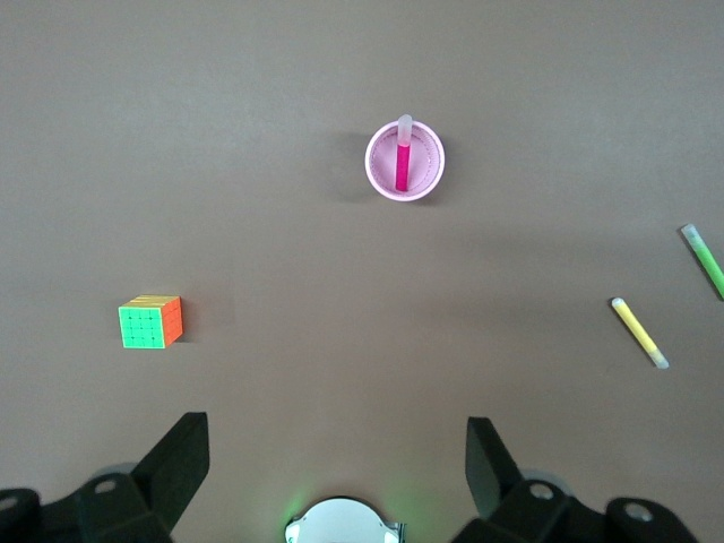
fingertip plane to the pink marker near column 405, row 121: 13.0 inches
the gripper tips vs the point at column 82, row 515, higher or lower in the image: higher
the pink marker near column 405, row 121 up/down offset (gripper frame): 8.0 inches up
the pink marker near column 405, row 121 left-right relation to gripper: right
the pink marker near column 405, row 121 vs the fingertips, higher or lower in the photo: higher
